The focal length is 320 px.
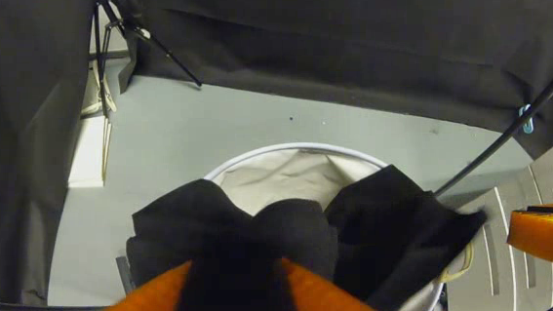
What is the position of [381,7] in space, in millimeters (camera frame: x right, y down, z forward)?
(304, -447, 731)

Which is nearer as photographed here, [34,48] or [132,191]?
[34,48]

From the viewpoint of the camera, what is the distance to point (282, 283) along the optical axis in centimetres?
12.8

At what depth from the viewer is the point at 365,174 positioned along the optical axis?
0.456 meters

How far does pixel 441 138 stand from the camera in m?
1.118

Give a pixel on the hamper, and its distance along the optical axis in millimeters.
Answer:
(294, 170), 474 millimeters

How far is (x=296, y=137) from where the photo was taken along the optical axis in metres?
1.003

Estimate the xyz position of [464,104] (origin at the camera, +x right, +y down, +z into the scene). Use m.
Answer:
(0.717, -0.195, 1.007)

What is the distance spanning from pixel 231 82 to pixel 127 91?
0.359 metres

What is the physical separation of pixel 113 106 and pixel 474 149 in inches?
54.16

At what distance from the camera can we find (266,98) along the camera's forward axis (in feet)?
3.404

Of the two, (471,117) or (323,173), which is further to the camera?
(471,117)

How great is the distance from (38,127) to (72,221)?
0.330 meters

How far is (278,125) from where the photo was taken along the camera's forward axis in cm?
100.5

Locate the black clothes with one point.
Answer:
(246, 243)

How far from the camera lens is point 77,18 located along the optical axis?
0.610 meters

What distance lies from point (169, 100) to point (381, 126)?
2.492 feet

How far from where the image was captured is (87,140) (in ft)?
2.709

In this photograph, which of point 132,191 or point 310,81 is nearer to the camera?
point 132,191
